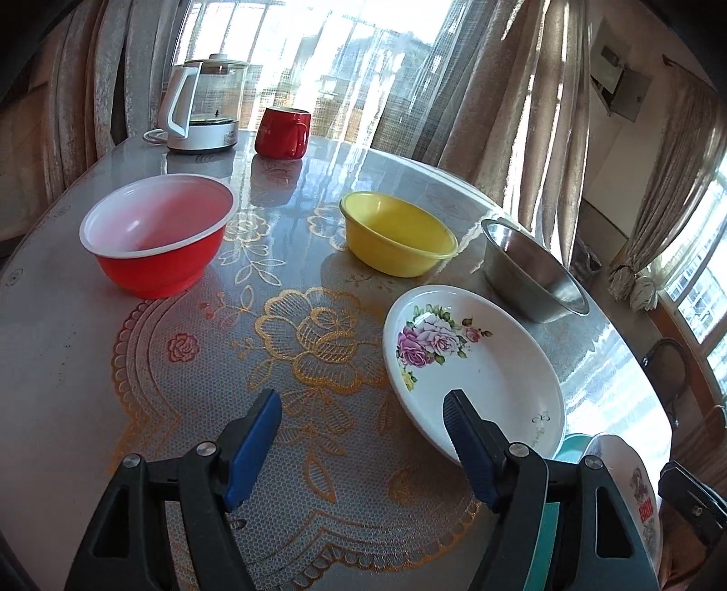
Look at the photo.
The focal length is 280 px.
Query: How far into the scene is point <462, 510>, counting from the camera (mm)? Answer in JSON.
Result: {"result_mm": 119}
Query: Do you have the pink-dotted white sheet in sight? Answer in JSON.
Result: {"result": false}
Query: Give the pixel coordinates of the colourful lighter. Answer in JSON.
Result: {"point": null}
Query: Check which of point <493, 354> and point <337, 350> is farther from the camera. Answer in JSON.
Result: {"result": "point <493, 354>"}
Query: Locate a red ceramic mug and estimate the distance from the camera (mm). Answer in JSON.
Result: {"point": [282, 132], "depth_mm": 347}
